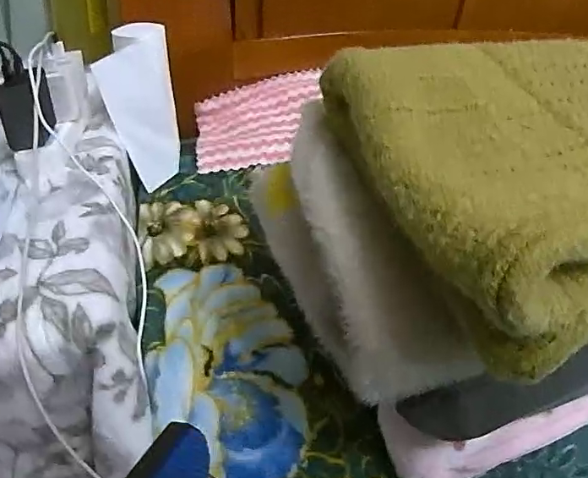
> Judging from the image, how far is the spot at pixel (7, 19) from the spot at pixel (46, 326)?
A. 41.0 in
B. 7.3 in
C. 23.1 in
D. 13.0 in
C.
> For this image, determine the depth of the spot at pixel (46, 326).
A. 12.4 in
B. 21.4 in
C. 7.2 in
A.
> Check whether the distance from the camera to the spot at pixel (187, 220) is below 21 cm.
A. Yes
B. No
B.
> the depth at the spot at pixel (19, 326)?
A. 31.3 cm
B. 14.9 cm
A.
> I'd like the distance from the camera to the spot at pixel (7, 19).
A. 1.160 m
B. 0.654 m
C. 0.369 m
B.
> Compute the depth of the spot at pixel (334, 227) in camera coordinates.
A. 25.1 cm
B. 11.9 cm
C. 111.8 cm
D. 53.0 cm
A.
